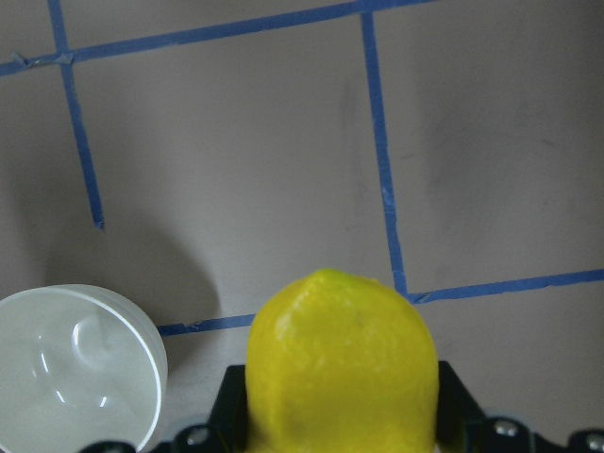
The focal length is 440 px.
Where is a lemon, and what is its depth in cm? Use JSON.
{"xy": [343, 365], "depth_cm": 11.6}
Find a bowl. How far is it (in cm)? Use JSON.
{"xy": [85, 363], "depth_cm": 39.9}
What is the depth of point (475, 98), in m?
0.343
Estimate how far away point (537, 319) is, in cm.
37.1
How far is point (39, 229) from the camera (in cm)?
37.8
